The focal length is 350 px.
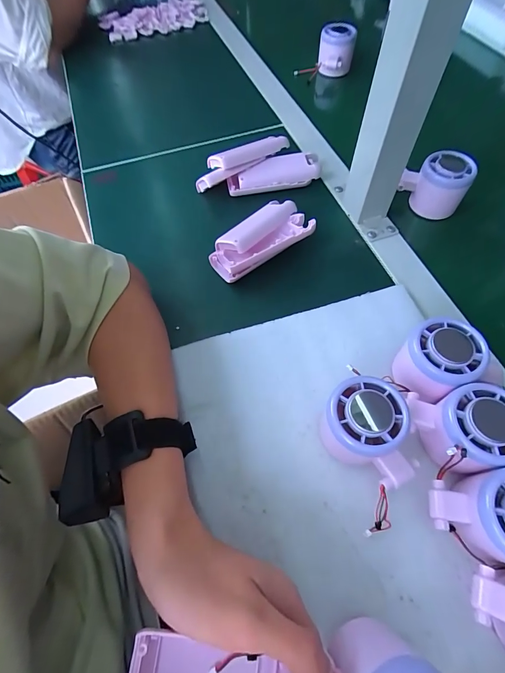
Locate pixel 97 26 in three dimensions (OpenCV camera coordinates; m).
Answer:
(-0.333, -0.666, 0.742)

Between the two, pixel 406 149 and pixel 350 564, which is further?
pixel 406 149

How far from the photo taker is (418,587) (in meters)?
0.237

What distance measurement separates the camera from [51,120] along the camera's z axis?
2.702ft

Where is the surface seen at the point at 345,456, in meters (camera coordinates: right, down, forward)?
(0.074, 0.095, 0.275)

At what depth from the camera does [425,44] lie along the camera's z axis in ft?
0.832

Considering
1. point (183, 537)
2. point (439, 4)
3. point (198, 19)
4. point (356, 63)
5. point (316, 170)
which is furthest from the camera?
point (198, 19)

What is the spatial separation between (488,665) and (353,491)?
0.120 meters

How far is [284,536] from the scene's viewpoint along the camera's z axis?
0.252 metres

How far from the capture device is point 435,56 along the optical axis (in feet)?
0.871

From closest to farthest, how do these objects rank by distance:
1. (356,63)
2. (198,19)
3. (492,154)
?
1. (356,63)
2. (198,19)
3. (492,154)

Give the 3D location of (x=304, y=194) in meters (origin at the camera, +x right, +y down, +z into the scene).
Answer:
(0.070, -0.190, 0.463)

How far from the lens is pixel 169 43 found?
0.730m

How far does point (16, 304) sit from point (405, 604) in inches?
12.92

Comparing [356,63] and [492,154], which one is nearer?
[356,63]

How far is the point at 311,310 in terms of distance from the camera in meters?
0.342

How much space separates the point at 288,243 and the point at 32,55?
683 mm

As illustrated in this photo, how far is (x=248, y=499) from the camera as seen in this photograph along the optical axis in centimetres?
26.4

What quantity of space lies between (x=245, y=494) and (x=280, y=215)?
28.4cm

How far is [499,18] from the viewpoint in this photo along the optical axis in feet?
1.947

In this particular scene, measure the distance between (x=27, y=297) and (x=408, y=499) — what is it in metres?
0.307

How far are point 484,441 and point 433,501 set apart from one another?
5.3 cm

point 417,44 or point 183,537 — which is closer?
point 183,537
